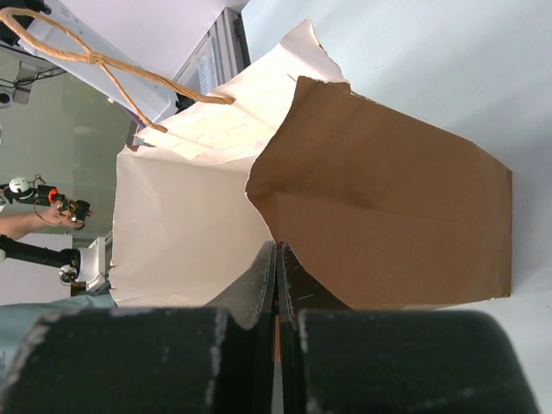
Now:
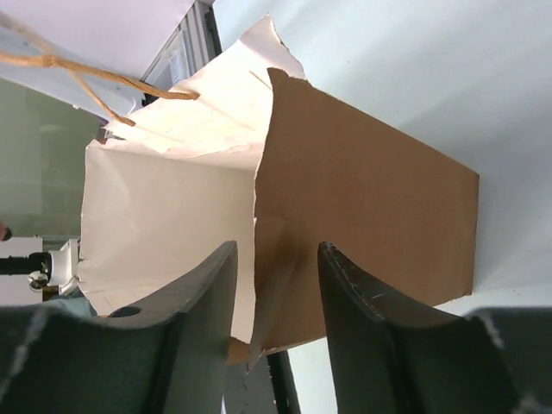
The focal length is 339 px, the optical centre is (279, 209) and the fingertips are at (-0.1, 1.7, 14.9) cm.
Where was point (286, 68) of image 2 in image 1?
[324, 71]
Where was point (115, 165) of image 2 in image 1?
[144, 172]
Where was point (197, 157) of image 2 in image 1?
[224, 163]
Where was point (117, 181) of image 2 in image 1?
[147, 188]
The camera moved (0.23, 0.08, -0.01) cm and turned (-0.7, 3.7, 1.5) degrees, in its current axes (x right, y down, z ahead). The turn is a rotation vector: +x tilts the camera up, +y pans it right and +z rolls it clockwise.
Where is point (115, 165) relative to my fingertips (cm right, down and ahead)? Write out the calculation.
Match in image 1: (144, 172)
Lens distortion: small
Without the rotation = (144, 172) rotated by (0.7, -3.7, -1.5) degrees = (117, 171)
Disparity in y = 171 − 165 = 6 px, too small to triangulate
Estimated depth ≈ 29.8 cm
Right of the camera ≈ -14.6 cm
Down from the camera ≈ -3.9 cm
From the fingertips = (right, down, depth) − fingertips = (-14.6, -3.9, 29.8) − (-0.1, 1.7, 14.9) = (-14.5, -5.6, 14.9) cm
Between the fingers? no
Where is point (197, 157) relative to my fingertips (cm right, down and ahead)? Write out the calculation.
Match in image 1: (224, 163)
Lens distortion: small
Without the rotation = (224, 163) rotated by (0.7, -3.7, -1.5) degrees = (200, 160)
Disparity in x = 200 − 197 = 3 px, too small to triangulate
Estimated depth ≈ 31.8 cm
Right of the camera = (x − centre x) × depth / focal length = (197 − 279) × 31.8 / 339 = -7.7 cm
Down from the camera = (y − centre y) × depth / focal length = (157 − 209) × 31.8 / 339 = -4.9 cm
From the fingertips = (right, down, depth) − fingertips = (-7.7, -4.9, 31.8) − (-0.1, 1.7, 14.9) = (-7.6, -6.6, 16.9) cm
Between the fingers? no
